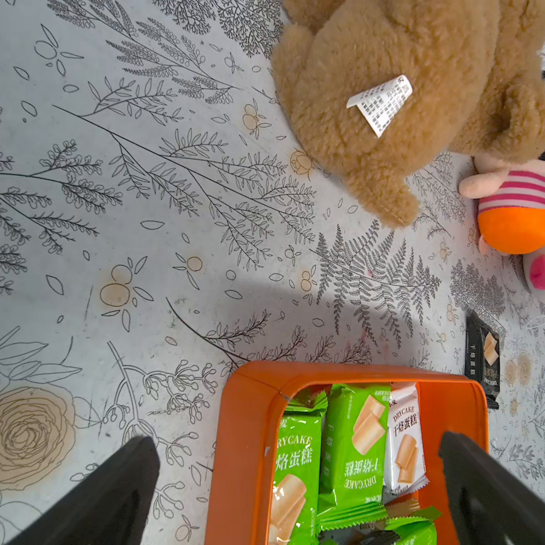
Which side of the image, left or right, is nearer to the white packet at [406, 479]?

Right.

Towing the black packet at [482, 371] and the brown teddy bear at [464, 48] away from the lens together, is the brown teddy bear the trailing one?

Yes.

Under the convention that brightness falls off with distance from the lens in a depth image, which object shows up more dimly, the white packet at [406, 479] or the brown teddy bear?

The white packet.

